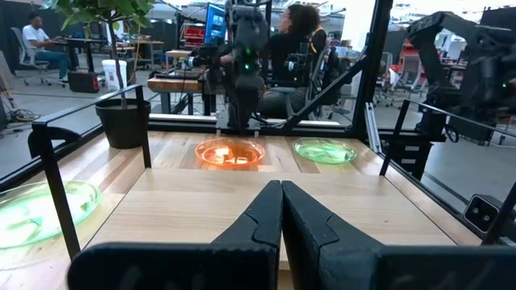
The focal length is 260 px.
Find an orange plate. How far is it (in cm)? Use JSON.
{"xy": [234, 153], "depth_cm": 63.2}
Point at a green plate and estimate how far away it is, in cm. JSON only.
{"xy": [326, 151], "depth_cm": 67.6}
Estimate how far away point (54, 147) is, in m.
0.55
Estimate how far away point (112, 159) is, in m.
0.56
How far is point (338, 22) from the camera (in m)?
4.09
